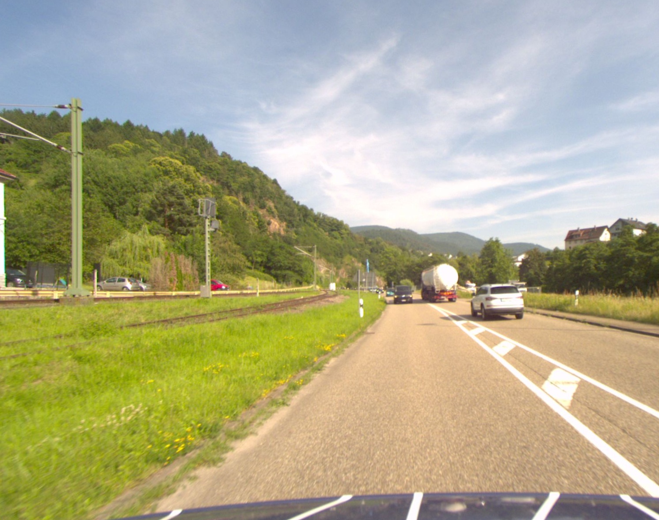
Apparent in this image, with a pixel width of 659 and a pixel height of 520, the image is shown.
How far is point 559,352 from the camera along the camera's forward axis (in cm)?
853

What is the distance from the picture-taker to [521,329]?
13775 millimetres

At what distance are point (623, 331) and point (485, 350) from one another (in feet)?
16.8

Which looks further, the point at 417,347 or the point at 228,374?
the point at 417,347

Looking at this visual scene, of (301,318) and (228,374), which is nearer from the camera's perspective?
(228,374)

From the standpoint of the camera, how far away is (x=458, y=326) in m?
16.3

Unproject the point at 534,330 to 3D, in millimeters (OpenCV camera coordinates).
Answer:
(7315, 2494, 12913)

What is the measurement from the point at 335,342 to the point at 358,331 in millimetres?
3704

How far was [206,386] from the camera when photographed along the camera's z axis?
22.4 feet

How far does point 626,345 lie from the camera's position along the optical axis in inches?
334

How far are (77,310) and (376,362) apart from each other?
12.0 meters

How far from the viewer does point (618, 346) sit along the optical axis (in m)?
8.59

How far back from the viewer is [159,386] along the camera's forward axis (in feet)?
24.6

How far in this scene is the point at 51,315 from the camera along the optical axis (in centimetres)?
1461

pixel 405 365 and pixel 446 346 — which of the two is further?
pixel 446 346

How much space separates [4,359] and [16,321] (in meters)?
5.72

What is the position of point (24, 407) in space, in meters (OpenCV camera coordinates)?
(-3.69, 1.90, 5.95)

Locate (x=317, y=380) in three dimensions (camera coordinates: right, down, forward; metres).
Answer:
(-0.14, 2.29, 7.71)

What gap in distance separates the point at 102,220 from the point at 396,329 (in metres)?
55.1

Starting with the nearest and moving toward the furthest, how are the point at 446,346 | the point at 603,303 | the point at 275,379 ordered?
the point at 275,379, the point at 446,346, the point at 603,303

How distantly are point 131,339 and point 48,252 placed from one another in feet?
181

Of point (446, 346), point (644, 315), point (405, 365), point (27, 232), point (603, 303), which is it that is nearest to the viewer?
point (405, 365)

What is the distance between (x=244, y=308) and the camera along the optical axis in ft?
76.0
